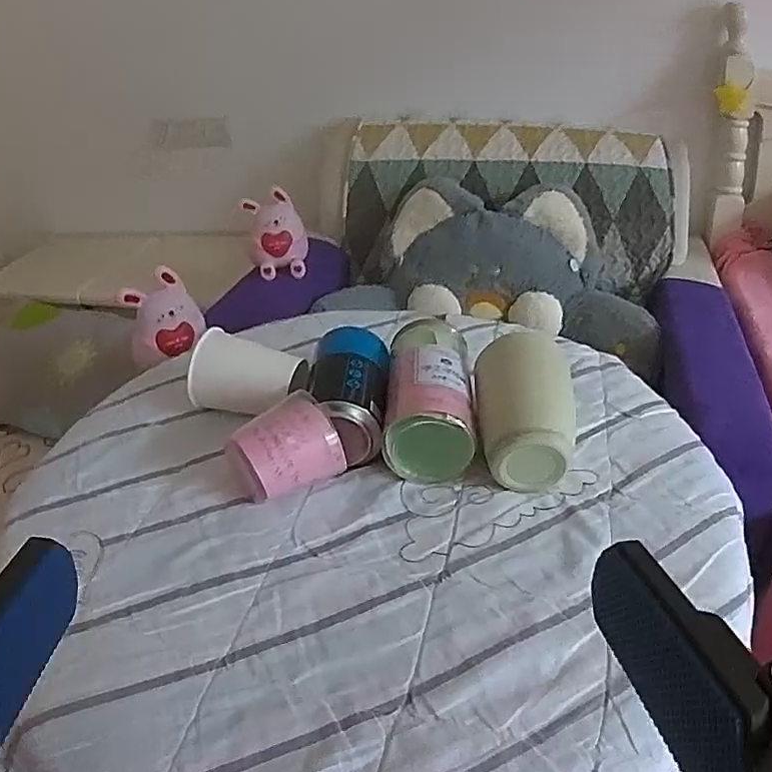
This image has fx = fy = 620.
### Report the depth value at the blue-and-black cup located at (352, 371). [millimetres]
474

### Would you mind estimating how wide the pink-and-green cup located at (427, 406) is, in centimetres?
6

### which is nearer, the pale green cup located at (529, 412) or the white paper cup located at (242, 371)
pale green cup

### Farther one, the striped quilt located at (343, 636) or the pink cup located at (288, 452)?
pink cup

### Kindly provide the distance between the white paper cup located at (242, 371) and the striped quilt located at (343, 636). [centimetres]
24

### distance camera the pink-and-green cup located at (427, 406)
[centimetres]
42

